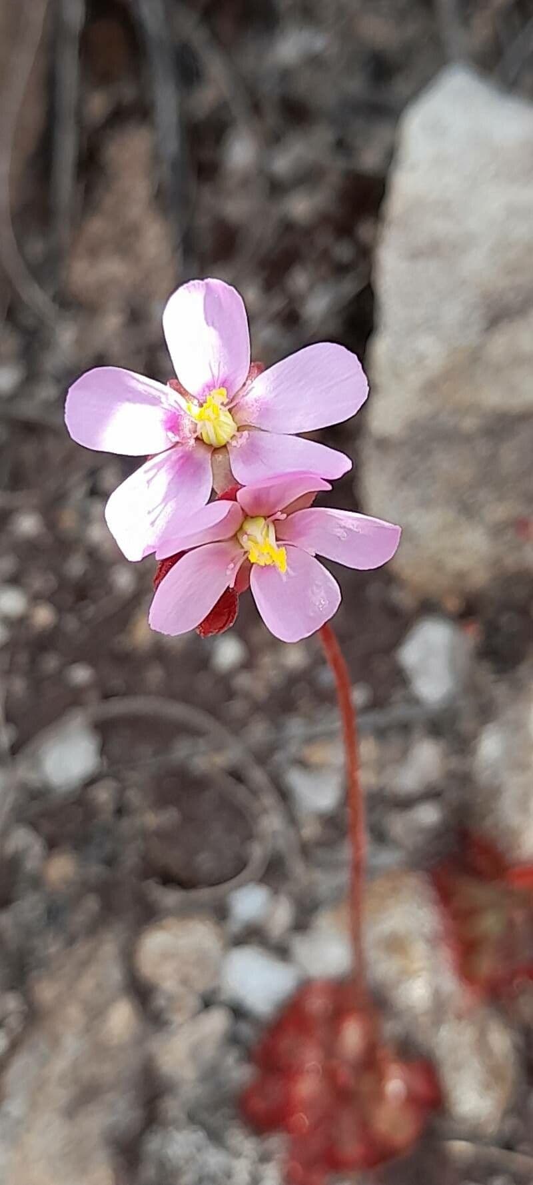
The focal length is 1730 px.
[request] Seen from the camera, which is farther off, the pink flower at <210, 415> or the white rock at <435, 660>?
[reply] the white rock
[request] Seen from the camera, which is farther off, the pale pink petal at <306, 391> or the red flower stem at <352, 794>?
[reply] the red flower stem
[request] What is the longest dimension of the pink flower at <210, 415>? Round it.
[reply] 2cm
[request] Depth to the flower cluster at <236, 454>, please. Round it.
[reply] 13cm
